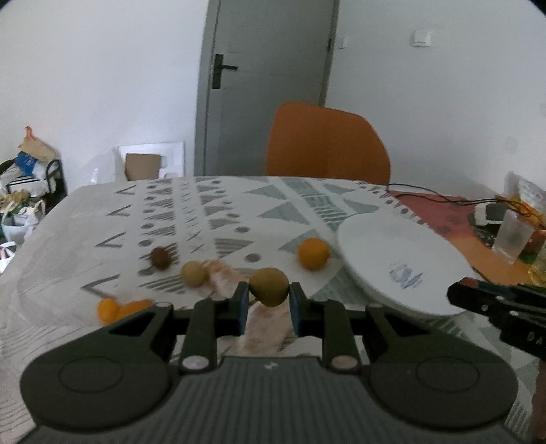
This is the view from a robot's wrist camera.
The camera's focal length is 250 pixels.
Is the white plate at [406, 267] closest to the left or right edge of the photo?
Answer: right
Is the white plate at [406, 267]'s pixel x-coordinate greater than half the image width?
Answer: yes
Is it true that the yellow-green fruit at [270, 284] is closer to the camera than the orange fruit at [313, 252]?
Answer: yes
